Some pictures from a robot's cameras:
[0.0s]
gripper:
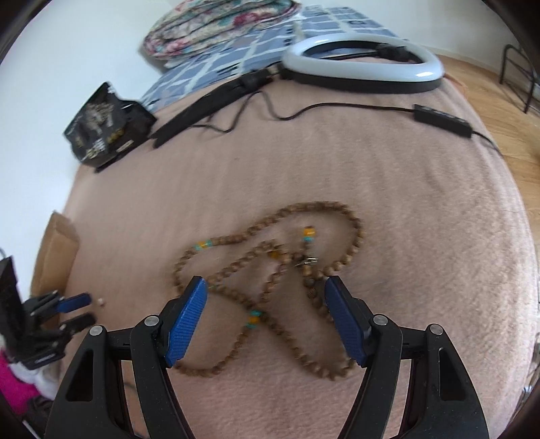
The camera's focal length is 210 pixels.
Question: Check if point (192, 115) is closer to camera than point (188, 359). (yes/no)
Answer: No

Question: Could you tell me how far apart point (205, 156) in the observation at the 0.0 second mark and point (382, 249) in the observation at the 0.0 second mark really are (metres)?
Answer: Straight line: 0.196 meters.

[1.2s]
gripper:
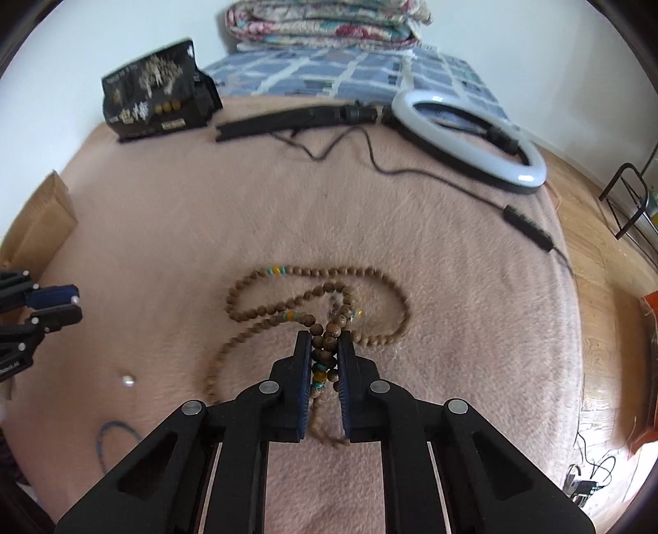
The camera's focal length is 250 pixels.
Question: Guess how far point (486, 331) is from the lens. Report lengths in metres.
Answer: About 0.153 meters from the camera.

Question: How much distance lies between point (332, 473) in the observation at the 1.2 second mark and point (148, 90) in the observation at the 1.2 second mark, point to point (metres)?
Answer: Best guess: 0.506 meters.

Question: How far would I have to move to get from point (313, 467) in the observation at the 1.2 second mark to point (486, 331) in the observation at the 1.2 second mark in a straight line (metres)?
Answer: They're about 0.148 meters apart.

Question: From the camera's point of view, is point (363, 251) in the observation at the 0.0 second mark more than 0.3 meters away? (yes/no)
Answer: No

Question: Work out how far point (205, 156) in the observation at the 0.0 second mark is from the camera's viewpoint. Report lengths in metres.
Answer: I'd say 0.217 meters.

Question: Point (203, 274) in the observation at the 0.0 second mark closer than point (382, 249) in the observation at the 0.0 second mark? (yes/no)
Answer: No

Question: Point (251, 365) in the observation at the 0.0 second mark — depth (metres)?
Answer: Roughly 0.108 meters.

